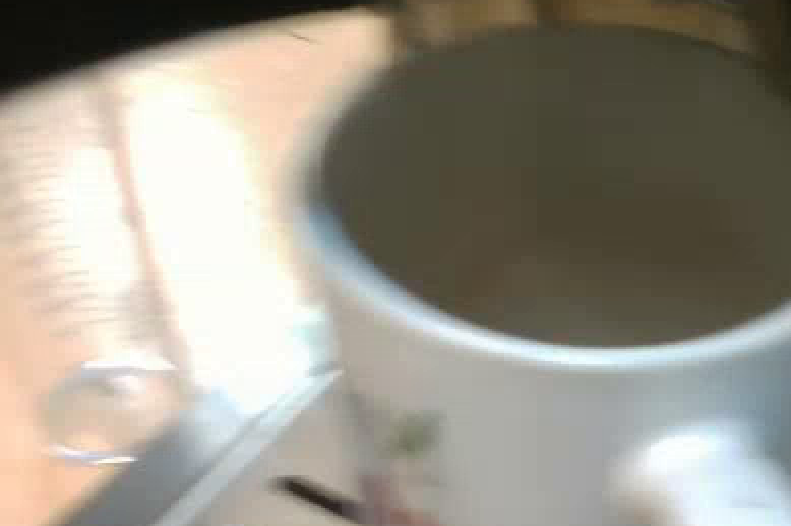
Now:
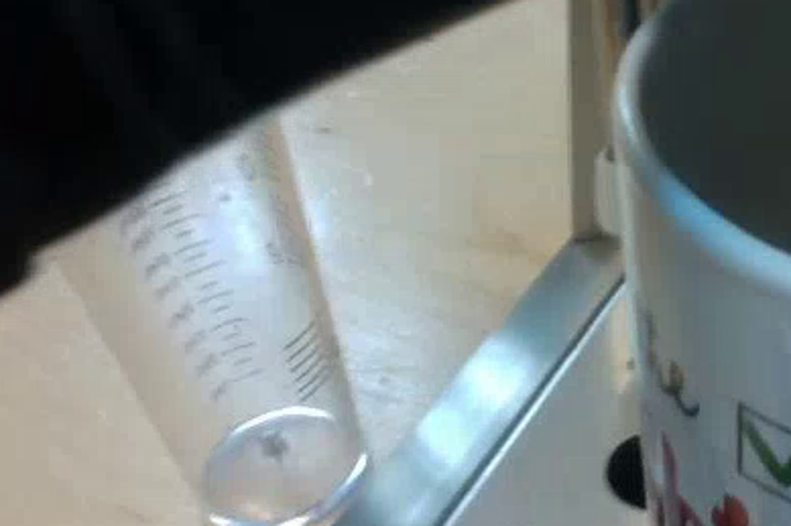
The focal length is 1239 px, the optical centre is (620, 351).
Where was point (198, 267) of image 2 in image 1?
[49, 220]
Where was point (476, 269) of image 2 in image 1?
hidden
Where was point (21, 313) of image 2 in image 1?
out of view
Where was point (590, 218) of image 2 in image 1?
hidden
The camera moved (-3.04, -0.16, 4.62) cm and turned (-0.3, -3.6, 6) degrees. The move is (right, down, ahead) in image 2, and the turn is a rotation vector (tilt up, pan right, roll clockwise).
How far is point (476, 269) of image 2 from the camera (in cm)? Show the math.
In image 1: hidden, so can't triangulate
Depth by eye ≈ 35.5 cm
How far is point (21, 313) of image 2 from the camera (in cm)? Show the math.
In image 1: out of view, so can't triangulate
Depth by eye ≈ 35.5 cm
